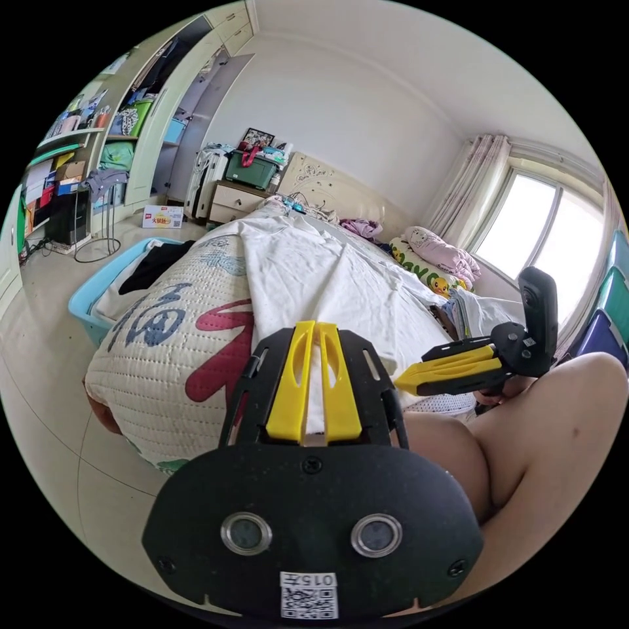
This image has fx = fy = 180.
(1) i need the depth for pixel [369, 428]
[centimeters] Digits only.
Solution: 6.1
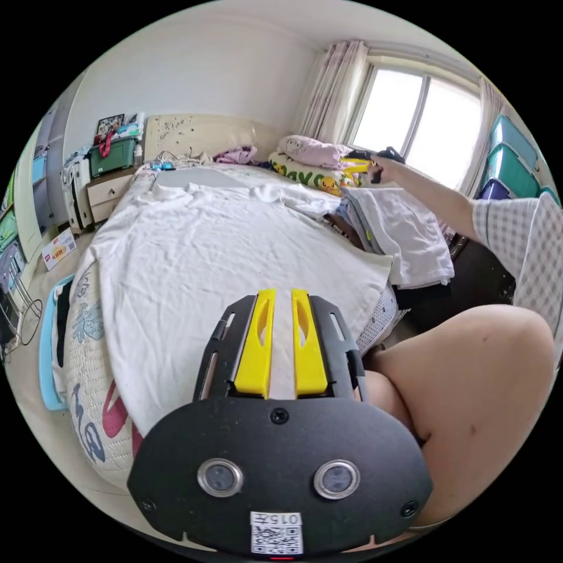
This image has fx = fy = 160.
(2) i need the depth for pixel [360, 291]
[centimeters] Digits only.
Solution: 32.3
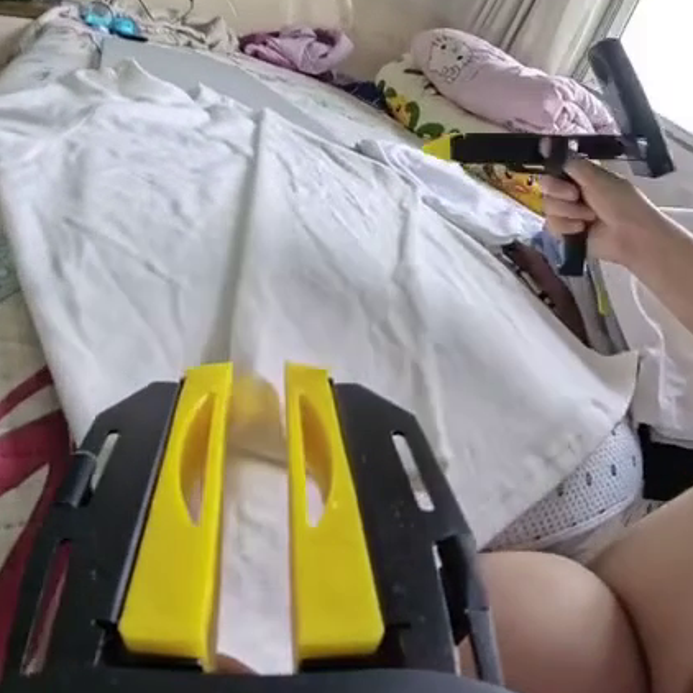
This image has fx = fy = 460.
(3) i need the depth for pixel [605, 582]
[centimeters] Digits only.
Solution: 24.3
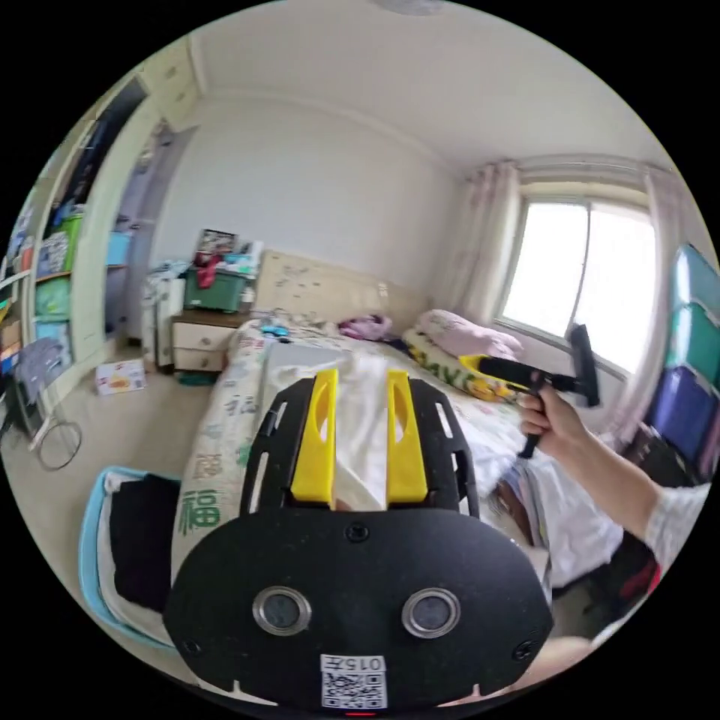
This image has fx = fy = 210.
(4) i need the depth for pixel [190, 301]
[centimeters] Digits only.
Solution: 139.5
